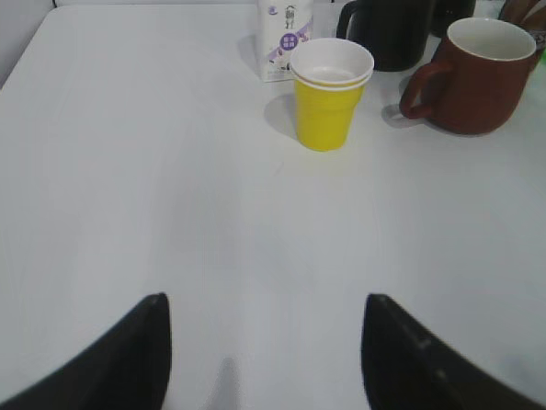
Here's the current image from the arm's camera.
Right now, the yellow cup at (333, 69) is 35.2 centimetres from the gripper tips.
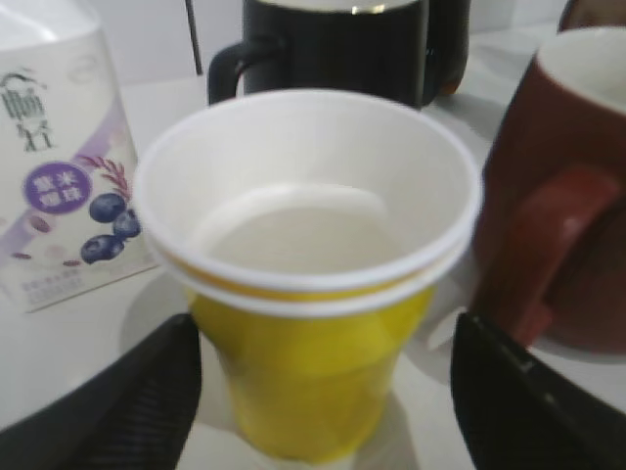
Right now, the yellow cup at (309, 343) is 3.5 centimetres from the gripper tips.
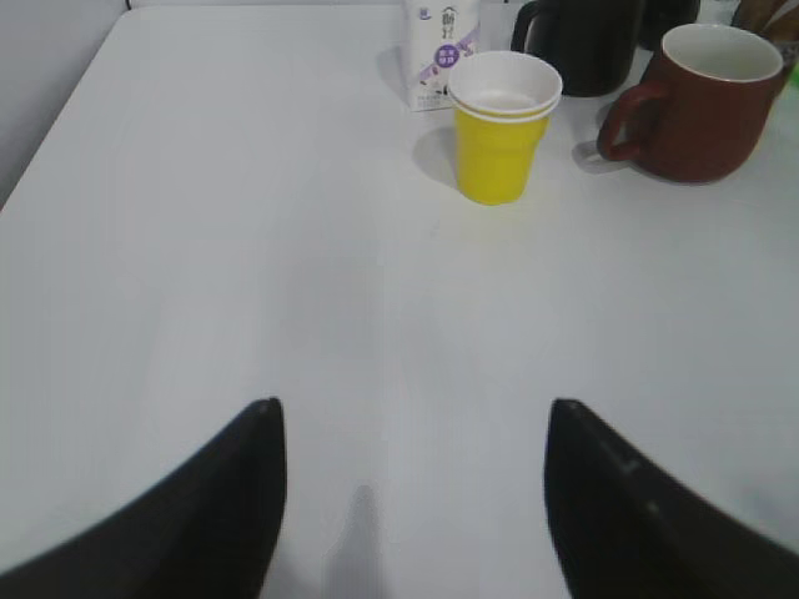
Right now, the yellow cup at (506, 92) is 35.1 centimetres from the gripper tips.
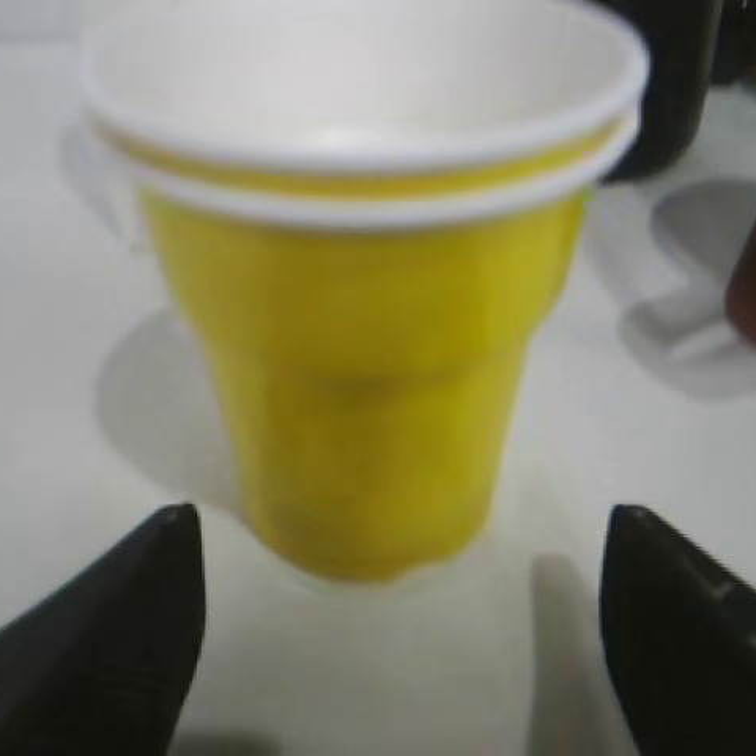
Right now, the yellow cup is 5.6 centimetres from the gripper tips.
